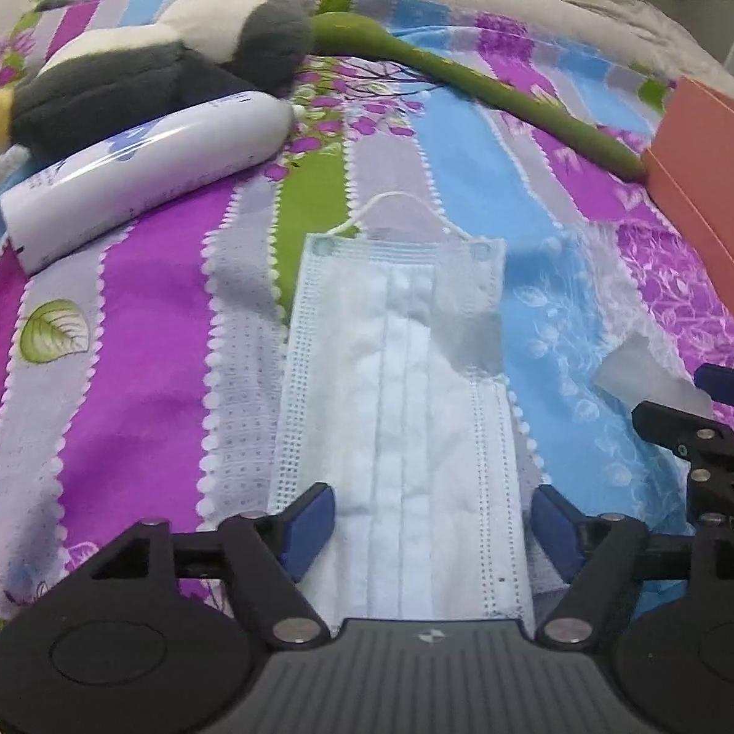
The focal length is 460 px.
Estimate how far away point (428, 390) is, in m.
0.191
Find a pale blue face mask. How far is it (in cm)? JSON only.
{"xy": [402, 425], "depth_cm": 18.1}
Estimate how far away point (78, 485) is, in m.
0.136
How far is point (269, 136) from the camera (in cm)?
27.8
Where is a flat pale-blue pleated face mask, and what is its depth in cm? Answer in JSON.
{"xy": [405, 394], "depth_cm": 18.8}
